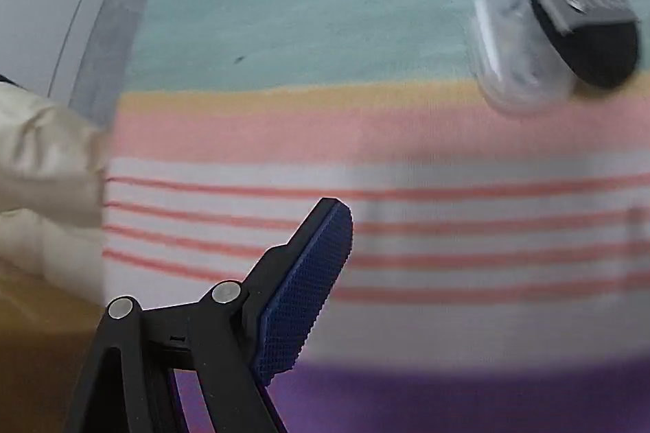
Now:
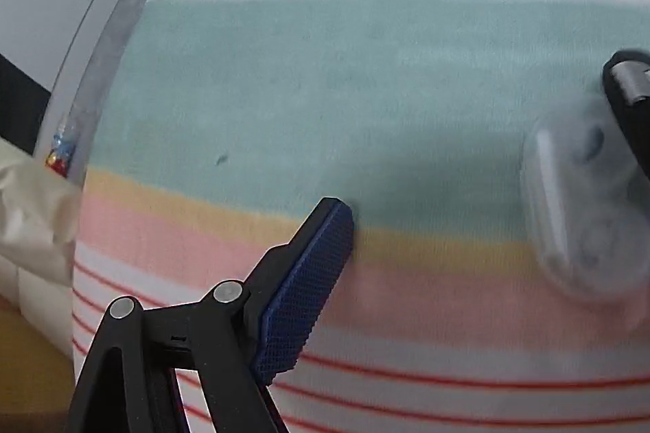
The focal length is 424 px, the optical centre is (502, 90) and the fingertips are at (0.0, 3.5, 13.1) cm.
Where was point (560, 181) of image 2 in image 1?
[493, 27]
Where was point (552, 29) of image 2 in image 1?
out of view
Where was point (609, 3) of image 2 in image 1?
out of view
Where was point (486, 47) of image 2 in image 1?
out of view
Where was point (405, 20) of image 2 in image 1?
out of view
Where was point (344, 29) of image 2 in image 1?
out of view
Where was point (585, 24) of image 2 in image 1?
out of view
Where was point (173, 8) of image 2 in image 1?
out of view
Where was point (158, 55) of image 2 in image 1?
out of view
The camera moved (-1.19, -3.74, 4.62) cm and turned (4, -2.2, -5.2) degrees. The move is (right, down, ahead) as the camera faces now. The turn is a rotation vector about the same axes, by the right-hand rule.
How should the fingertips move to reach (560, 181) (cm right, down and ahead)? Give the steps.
Same point in image 1: (493, 27)
Lens distortion: small
Corrected for the turn = (493, 27) rotated by (-4, 2.2, 5.2) degrees = (514, 57)
Shift in y = 57 - 181 = -124 px
Pixels from centre = 57 - 90 = -33 px
Depth = (focal length · move down - pixels from centre · move ahead) / shift = (424 · (-3.74) - (-33) · 4.62) / (-124) = (-1585.76 - (-152.46)) / (-124) = -1433.3 / (-124) = 11.6 cm
Right of the camera = (x - centre x) · depth / focal length = (560 - 502) · 11.6 / 424 = 1.6 cm
Down from the camera = (y - centre y) · depth / focal length = (181 - 90) · 11.6 / 424 = 2.5 cm
Offset = (right, down, depth) - fingertips = (1.6, 2.5, 11.6) - (0.0, 3.5, 13.1) = (1.6, -1.0, -1.5) cm
Between the fingers? maybe
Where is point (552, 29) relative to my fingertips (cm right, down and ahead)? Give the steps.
Same point in image 1: out of view, so can't triangulate
Depth by eye ≈ 14.8 cm
Right of the camera = (x - centre x) · depth / focal length = (552 - 502) · 14.8 / 424 = 1.7 cm
Down from the camera = (y - centre y) · depth / focal length = (29 - 90) · 14.8 / 424 = -2.1 cm
Offset = (right, down, depth) - fingertips = (1.7, -2.1, 14.8) - (0.0, 3.5, 13.1) = (1.7, -5.6, 1.7) cm
Between the fingers? no
